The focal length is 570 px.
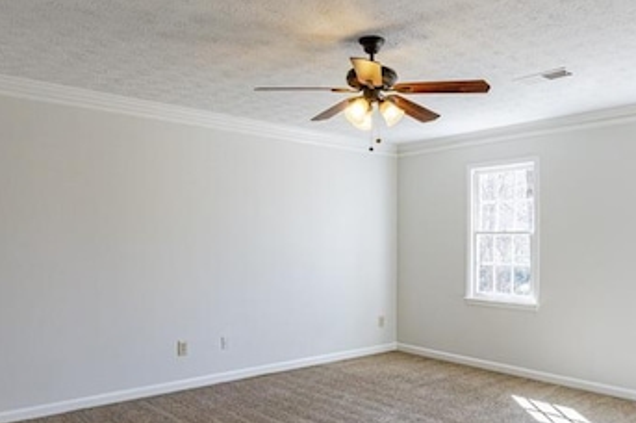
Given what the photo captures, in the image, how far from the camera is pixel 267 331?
5842 millimetres

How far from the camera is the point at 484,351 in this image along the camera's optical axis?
5.99 metres

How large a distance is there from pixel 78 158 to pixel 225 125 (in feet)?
4.55

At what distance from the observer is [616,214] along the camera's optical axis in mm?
5005

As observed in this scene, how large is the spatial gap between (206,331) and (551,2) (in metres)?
4.00

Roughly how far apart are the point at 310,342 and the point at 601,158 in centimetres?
344

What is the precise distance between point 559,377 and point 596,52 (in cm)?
314

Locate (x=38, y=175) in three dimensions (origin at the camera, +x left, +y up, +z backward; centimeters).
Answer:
(218, 26, -462)

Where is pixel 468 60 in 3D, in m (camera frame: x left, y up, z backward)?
(-1.00, 0.99, -3.85)

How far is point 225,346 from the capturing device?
5.54 meters

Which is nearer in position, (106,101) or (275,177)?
(106,101)

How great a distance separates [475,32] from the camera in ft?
11.1

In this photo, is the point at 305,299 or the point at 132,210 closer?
the point at 132,210

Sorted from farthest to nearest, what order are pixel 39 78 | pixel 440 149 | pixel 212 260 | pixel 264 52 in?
pixel 440 149 → pixel 212 260 → pixel 39 78 → pixel 264 52

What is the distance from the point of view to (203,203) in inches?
216

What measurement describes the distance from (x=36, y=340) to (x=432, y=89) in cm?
355

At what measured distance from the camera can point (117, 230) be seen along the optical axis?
16.3ft

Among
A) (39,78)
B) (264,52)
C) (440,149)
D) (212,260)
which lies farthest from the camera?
(440,149)

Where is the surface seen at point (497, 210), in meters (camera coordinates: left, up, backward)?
(-1.94, -0.01, -6.08)

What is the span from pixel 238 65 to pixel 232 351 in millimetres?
2843

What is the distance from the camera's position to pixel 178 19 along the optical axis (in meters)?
3.28

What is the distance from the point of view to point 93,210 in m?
4.86

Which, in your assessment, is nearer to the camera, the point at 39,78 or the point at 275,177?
the point at 39,78
